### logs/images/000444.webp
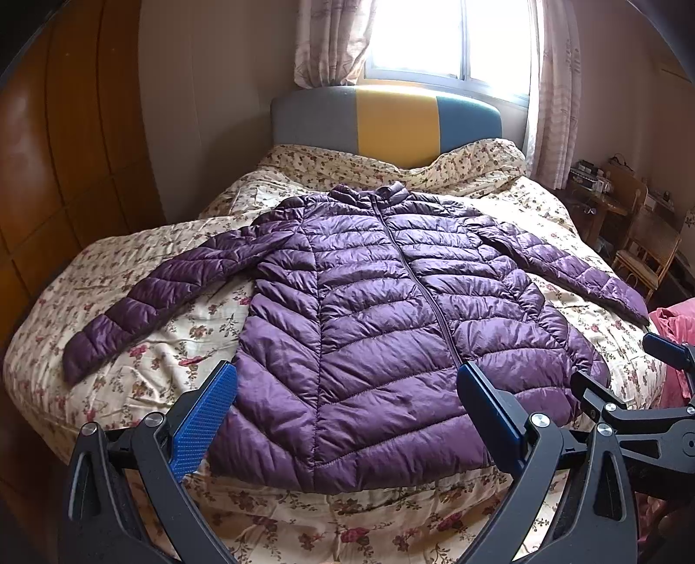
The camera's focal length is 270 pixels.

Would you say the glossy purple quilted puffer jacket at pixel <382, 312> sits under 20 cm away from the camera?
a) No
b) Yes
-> a
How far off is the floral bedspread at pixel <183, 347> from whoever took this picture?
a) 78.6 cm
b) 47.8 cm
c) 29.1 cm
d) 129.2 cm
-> c
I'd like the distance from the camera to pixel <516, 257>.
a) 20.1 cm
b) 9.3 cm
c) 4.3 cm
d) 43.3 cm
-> d
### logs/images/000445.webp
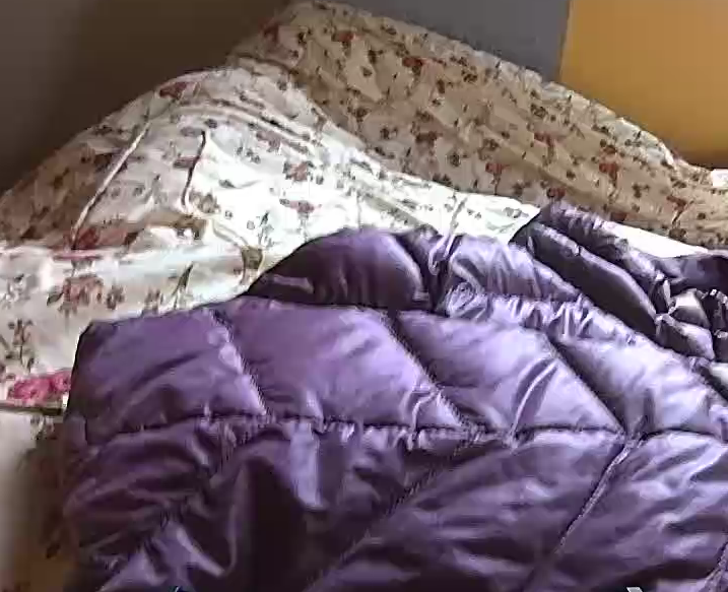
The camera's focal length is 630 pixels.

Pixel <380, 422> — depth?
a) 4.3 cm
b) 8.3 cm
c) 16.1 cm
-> c
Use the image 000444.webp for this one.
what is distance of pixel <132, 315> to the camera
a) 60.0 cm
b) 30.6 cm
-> b
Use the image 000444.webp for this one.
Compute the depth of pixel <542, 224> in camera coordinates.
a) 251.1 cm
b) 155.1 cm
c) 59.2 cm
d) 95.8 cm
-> c
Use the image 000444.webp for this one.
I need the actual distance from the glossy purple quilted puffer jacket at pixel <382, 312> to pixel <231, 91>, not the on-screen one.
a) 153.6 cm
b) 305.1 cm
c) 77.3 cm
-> a
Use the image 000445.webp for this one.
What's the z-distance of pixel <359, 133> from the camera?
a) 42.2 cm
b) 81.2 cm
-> b
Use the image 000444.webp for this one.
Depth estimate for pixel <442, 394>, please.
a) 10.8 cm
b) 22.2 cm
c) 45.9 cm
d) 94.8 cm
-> b
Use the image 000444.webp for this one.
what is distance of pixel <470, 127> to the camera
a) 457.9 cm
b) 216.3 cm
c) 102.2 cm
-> c
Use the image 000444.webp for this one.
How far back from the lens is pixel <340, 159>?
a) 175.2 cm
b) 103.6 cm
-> b
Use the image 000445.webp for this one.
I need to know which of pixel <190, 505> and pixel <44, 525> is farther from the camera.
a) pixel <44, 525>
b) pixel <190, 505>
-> a
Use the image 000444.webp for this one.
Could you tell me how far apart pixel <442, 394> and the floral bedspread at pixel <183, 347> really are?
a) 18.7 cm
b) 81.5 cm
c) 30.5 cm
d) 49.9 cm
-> c
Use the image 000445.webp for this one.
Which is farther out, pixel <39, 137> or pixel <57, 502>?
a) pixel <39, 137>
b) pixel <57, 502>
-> a
